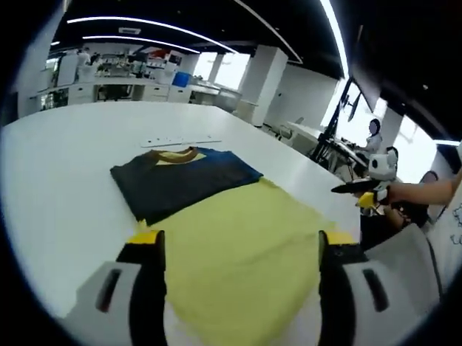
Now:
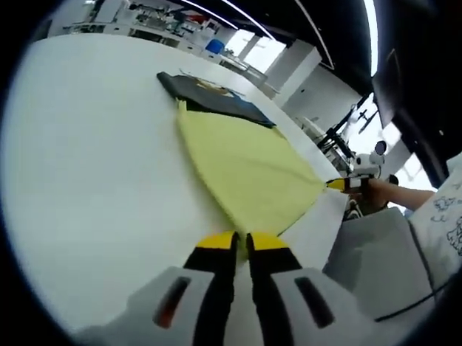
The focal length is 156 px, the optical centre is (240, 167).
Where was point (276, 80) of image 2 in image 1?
[250, 93]
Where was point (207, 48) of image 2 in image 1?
[174, 83]
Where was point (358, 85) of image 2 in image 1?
[330, 70]
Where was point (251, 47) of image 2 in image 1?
[218, 67]
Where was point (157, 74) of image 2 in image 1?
[111, 170]
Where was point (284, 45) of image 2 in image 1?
[249, 55]
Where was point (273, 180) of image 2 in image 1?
[273, 278]
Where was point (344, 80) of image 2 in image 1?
[316, 70]
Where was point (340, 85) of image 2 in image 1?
[314, 77]
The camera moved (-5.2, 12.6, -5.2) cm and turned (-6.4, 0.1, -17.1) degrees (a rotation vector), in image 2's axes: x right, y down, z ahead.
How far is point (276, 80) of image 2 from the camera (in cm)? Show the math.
Same point in image 1: (250, 93)
Lens distortion: too large to triangulate
Depth ≈ 399.1 cm
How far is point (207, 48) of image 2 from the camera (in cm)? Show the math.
Same point in image 1: (174, 83)
Lens distortion: too large to triangulate
Depth ≈ 206.4 cm
